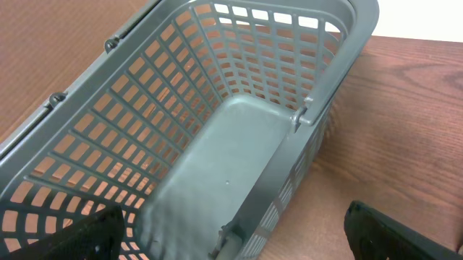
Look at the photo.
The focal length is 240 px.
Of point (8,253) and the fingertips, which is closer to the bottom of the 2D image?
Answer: point (8,253)
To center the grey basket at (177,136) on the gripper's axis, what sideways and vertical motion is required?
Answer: 11.2 centimetres left; 14.6 centimetres down
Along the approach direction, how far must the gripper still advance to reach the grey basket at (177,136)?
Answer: 34.6 centimetres
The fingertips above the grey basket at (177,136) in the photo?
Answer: no
